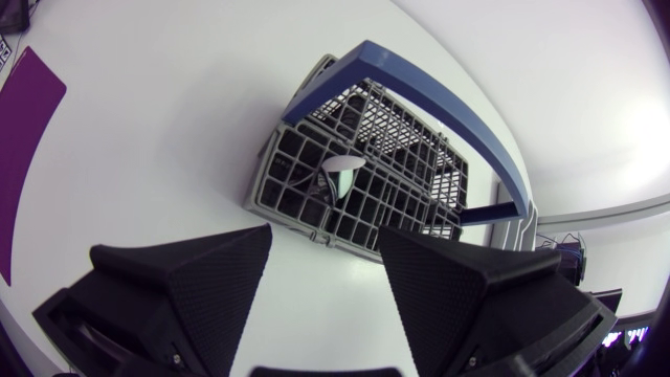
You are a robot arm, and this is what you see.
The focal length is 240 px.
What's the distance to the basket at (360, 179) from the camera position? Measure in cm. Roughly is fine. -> Around 19 cm.
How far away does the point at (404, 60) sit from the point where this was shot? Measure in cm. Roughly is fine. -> About 10 cm.
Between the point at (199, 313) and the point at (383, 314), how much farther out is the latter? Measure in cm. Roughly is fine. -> Something like 26 cm.
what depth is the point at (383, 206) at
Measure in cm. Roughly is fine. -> It's roughly 20 cm from the lens.
